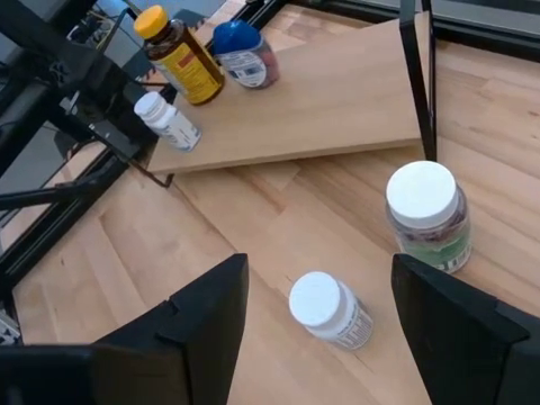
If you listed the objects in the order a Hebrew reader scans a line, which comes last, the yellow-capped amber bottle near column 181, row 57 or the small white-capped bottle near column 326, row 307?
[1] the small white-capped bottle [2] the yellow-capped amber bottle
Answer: [2]
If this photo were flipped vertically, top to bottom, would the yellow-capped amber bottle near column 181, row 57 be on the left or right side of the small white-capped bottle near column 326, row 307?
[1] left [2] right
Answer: [1]
